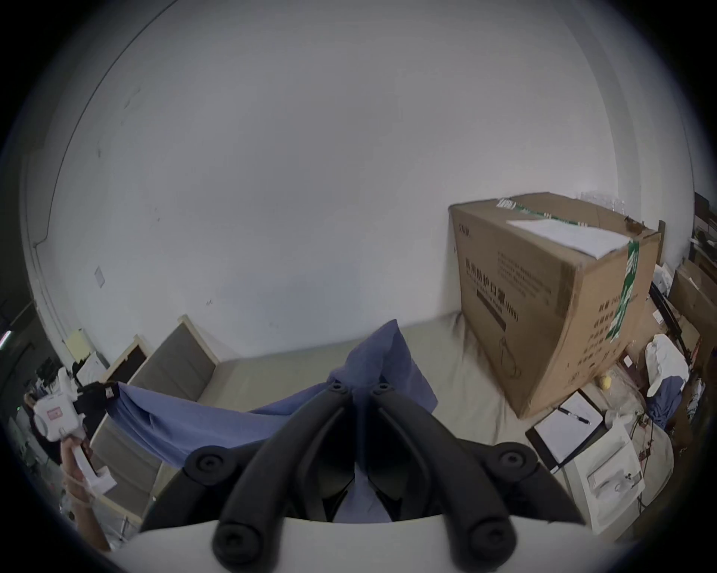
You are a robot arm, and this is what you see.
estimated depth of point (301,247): 832 mm
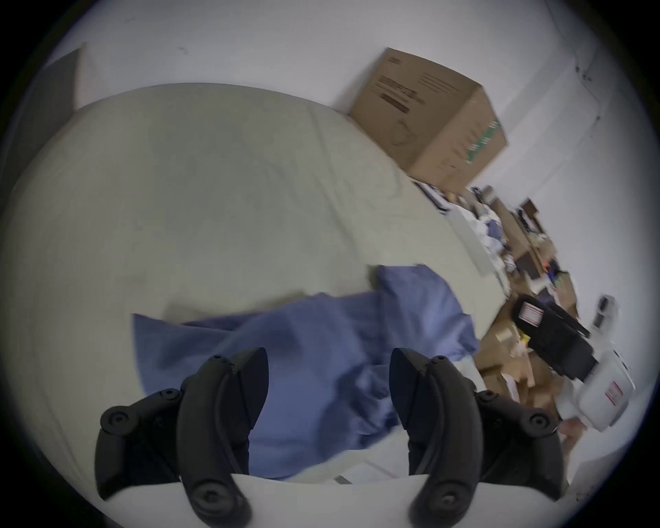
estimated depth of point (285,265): 229 mm
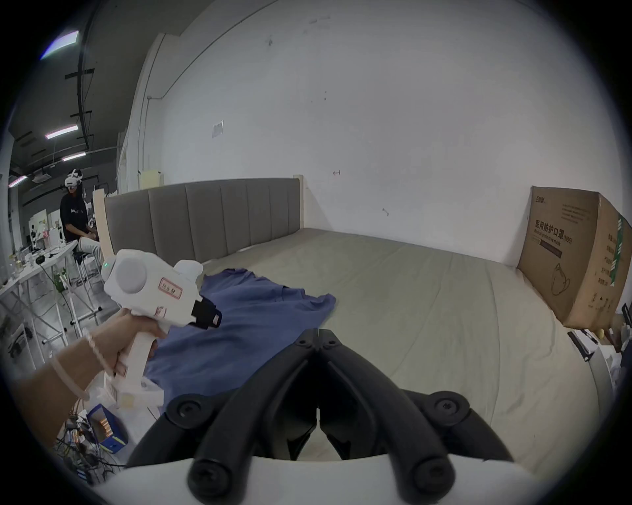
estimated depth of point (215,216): 723 mm
